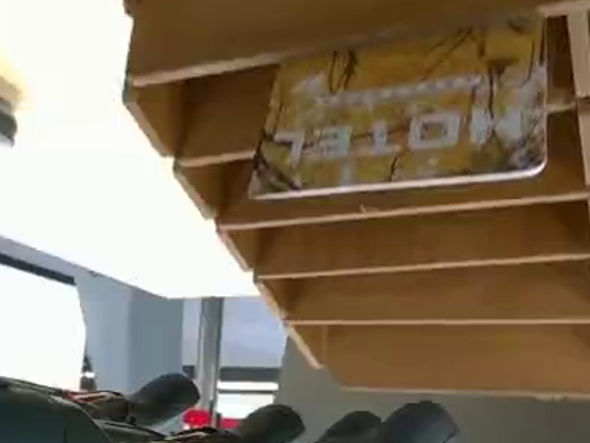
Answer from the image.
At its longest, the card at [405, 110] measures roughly 5cm.
